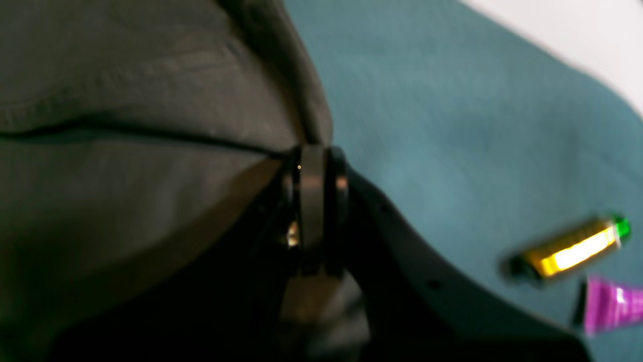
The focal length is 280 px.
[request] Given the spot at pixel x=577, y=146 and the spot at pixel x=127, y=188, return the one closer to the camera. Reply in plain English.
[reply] Of the spot at pixel x=577, y=146 and the spot at pixel x=127, y=188, the lower depth value goes to the spot at pixel x=127, y=188.
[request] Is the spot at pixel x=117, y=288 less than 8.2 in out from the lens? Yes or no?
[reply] Yes.
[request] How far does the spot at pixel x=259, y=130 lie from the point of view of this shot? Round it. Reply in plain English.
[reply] In camera coordinates, the spot at pixel x=259, y=130 has a depth of 4 in.
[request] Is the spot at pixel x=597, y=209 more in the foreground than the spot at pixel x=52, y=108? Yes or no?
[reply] No.
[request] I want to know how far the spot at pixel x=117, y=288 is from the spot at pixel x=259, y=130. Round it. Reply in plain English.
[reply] From the spot at pixel x=117, y=288 to the spot at pixel x=259, y=130 it is 3 in.
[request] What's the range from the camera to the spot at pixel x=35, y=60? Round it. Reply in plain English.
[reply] Along the camera's viewing axis, the spot at pixel x=35, y=60 is 4 in out.
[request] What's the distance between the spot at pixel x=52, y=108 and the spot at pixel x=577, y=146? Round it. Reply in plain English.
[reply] A straight line from the spot at pixel x=52, y=108 to the spot at pixel x=577, y=146 would be 8 in long.
